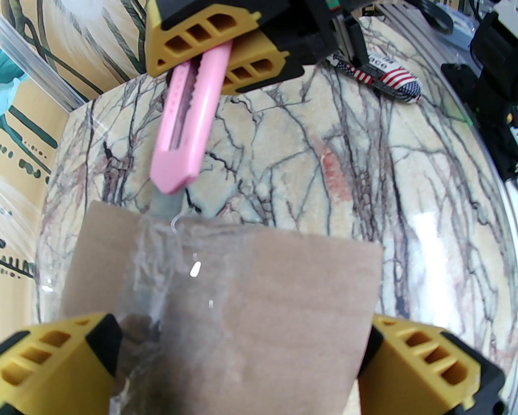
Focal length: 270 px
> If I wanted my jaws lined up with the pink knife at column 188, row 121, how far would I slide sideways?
1.1 centimeters to the left.
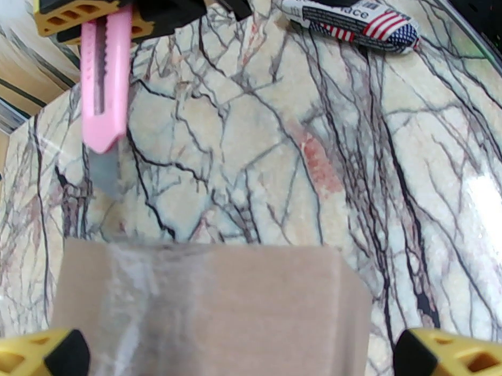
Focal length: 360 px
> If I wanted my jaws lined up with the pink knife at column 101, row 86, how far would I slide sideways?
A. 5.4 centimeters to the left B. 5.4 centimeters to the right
A
